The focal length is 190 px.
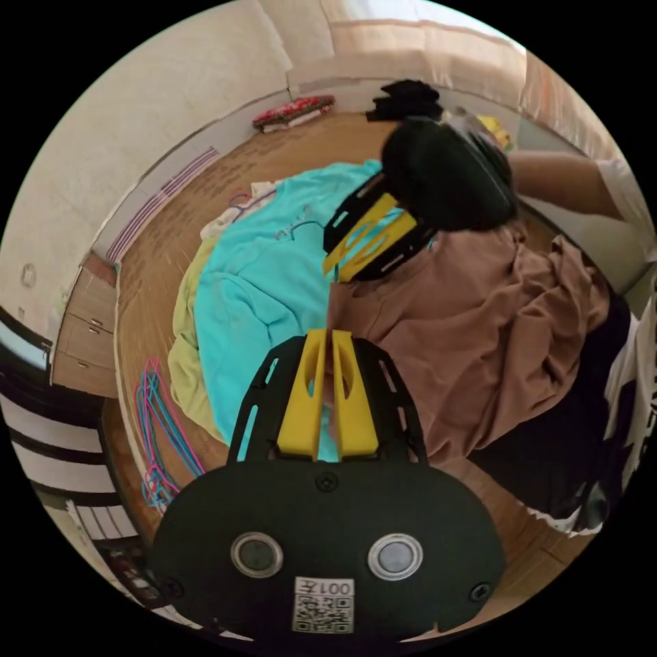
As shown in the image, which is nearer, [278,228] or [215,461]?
[215,461]

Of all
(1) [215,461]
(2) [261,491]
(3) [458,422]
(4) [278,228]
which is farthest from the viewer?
(4) [278,228]

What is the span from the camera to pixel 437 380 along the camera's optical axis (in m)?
0.212

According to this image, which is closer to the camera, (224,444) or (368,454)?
(368,454)

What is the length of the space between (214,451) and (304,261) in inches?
16.61

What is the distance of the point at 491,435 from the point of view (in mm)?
168

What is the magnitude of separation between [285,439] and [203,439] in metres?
0.413

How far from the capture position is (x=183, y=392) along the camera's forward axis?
0.328 m

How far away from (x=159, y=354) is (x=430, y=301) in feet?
2.241

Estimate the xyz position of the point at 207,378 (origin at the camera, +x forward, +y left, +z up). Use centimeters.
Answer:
(31.2, 23.7, -8.3)

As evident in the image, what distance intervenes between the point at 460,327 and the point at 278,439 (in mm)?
248

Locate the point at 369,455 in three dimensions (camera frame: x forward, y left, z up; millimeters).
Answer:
(60, -13, -44)

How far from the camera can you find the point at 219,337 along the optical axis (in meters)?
0.357

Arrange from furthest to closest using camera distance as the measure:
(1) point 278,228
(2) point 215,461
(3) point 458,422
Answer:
(1) point 278,228 → (2) point 215,461 → (3) point 458,422

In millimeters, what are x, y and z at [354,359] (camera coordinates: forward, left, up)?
(98, -11, -13)

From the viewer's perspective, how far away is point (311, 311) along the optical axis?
303 mm

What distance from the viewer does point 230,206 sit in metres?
0.527

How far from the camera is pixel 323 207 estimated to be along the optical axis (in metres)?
0.366

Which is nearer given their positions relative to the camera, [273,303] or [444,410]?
[444,410]

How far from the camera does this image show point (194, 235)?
618 millimetres

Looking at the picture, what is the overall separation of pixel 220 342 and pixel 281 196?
1.477 feet

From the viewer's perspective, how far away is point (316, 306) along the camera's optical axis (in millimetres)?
303
